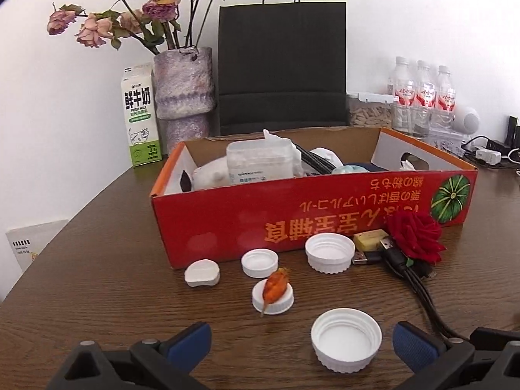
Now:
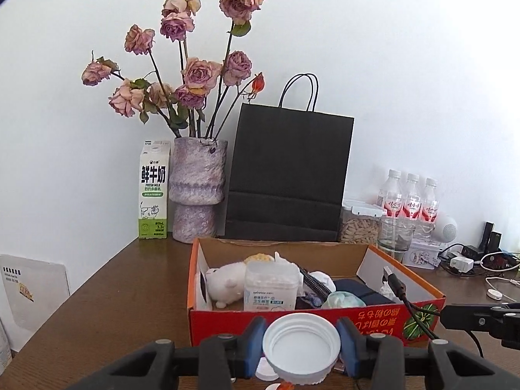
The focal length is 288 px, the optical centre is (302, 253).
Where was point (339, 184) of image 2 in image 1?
[340, 71]
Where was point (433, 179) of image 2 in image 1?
[447, 66]
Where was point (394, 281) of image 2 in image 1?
[414, 162]
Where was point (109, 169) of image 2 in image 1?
[95, 110]
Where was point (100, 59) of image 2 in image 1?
[63, 7]
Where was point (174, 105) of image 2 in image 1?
[148, 26]
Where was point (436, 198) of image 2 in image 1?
[452, 86]
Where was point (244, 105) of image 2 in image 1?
[222, 9]
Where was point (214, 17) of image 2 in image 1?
out of view
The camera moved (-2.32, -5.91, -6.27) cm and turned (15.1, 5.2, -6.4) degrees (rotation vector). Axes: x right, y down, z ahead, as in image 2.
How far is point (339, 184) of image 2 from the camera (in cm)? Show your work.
Same point in image 1: (340, 71)
Lens distortion: too large to triangulate
Depth by eye ≈ 62.4 cm
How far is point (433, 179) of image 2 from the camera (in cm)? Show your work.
Same point in image 1: (447, 66)
Lens distortion: too large to triangulate
Depth by eye ≈ 73.6 cm
